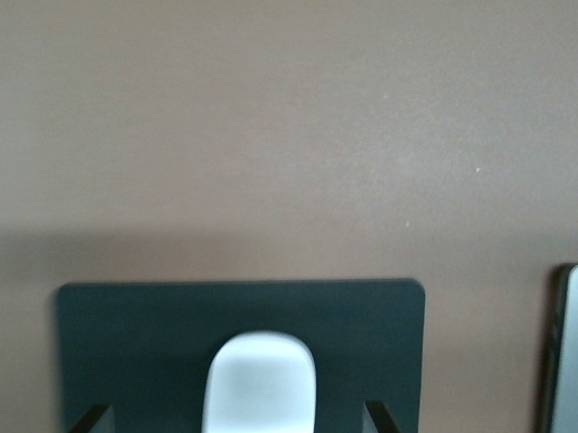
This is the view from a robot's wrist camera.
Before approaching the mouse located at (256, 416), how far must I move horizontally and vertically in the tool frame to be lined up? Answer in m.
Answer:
0.004 m to the right; 0.038 m down
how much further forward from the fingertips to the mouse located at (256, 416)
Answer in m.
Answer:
0.072 m
